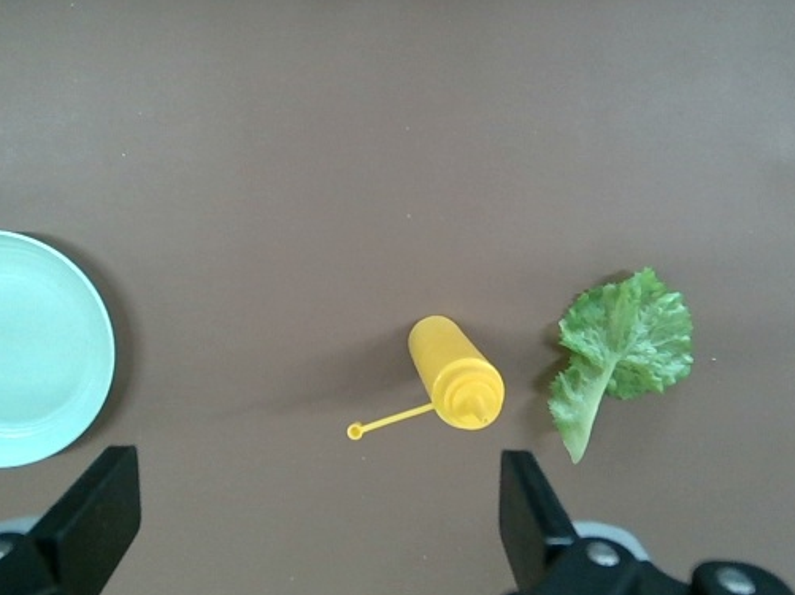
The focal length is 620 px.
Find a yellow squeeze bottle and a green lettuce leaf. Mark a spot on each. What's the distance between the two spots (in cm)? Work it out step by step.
Yellow squeeze bottle: at (465, 387), depth ≈ 39.4 cm
Green lettuce leaf: at (624, 332), depth ≈ 52.9 cm
Offset across the image ≈ 16.0 cm
Depth offset = 52.9 − 39.4 = 13.5 cm
Total distance = √(offset across the image² + depth offset²) = √(16.0² + 13.5²) = 20.9 cm
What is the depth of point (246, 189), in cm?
52.4
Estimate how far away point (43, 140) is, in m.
0.514
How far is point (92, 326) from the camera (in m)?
0.519
